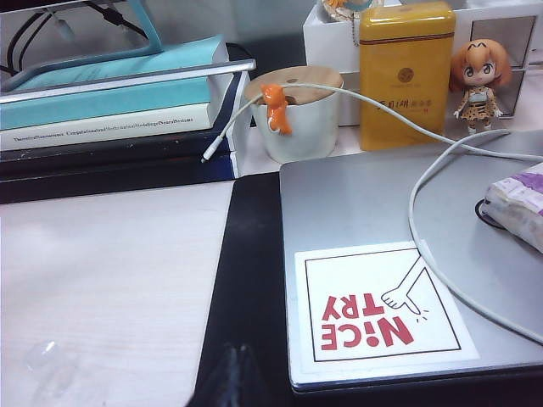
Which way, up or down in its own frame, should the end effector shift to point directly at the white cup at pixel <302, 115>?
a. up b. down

b. down

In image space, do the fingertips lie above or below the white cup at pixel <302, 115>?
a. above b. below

b. below

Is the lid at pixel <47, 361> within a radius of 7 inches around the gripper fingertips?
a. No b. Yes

a. No

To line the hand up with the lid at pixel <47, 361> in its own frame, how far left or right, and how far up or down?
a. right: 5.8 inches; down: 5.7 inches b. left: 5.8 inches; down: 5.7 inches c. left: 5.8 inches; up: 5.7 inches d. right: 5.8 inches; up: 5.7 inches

b. left: 5.8 inches; down: 5.7 inches

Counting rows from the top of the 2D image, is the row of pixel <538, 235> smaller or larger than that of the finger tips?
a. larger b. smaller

b. smaller

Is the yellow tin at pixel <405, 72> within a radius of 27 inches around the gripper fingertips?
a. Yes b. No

a. Yes

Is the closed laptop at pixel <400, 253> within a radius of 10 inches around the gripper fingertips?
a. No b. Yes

b. Yes

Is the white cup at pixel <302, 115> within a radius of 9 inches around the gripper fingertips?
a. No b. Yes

a. No

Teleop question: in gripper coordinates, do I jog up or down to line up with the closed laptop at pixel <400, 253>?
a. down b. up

a. down

